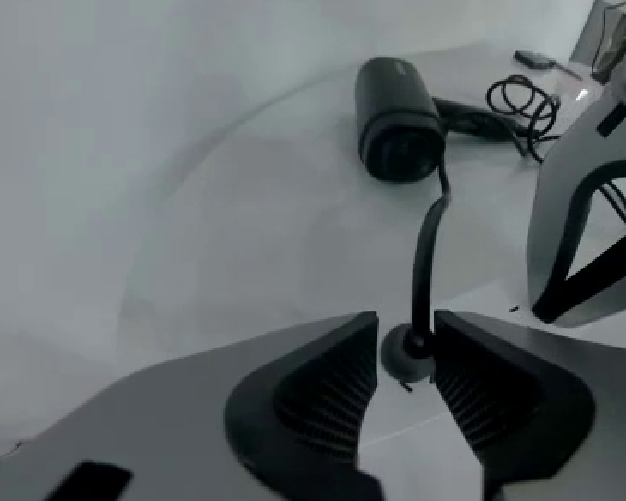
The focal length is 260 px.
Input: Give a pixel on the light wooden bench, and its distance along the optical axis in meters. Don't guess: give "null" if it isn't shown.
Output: null
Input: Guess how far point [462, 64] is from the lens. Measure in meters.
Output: 0.318 m
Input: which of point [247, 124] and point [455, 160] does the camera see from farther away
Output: Point [247, 124]
